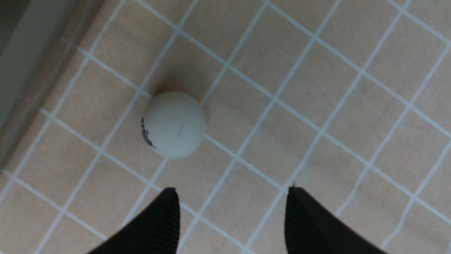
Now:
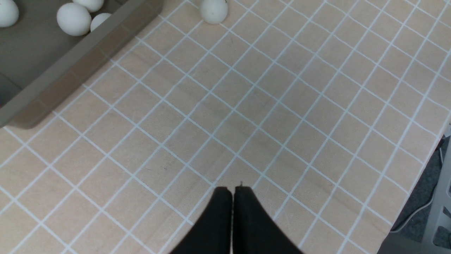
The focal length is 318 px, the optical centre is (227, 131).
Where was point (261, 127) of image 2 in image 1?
[375, 164]
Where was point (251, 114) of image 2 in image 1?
[356, 137]
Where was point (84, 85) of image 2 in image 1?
[42, 113]
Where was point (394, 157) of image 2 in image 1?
out of view
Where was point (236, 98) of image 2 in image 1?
[326, 108]
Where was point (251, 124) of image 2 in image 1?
[356, 159]
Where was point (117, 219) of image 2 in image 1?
out of view
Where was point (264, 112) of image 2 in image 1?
[382, 130]
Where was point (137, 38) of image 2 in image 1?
out of view
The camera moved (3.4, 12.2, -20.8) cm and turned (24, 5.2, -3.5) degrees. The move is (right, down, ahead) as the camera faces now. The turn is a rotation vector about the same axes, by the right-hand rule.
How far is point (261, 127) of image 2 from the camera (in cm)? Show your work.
In image 1: (375, 164)
Lens distortion: small
Without the rotation = (375, 164) rotated by (-24, -5.2, 3.5) degrees = (353, 319)
Disparity in y = 319 - 127 = 192 px
Pixels from centre = 319 - 131 = 188 px
Depth = (focal length * move down - pixels from centre * move ahead) / disparity = (318 * 12.2 - 188 * (-20.8)) / 192 = (3879.6 - (-3910.4)) / 192 = 7790 / 192 = 40.6 cm
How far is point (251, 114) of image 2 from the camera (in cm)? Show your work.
In image 1: (356, 137)
Lens distortion: small
Without the rotation = (356, 137) rotated by (-24, -5.2, 3.5) degrees = (330, 285)
Disparity in y = 285 - 114 = 171 px
Pixels from centre = 285 - 131 = 154 px
Depth = (focal length * move down - pixels from centre * move ahead) / disparity = (318 * 12.2 - 154 * (-20.8)) / 171 = (3879.6 - (-3203.2)) / 171 = 7082.8 / 171 = 41.4 cm
